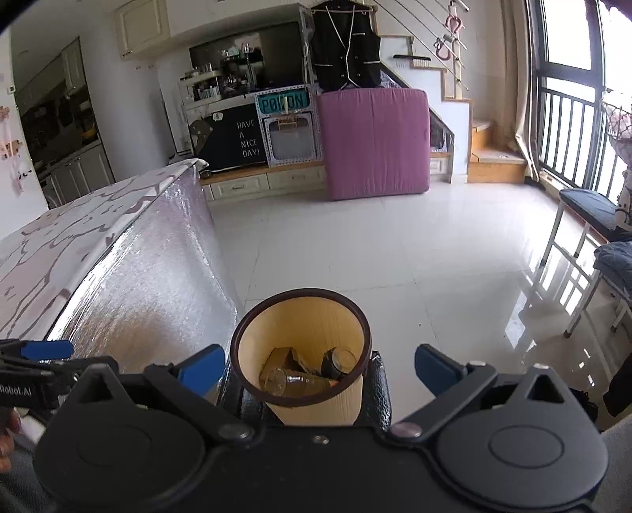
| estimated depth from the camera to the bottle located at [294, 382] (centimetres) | 46 |
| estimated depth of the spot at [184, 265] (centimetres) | 58 |
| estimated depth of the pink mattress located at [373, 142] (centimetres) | 178 |
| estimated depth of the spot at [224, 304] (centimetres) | 73 |
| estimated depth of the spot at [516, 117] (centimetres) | 188 |
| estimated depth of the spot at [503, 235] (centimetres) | 153 |
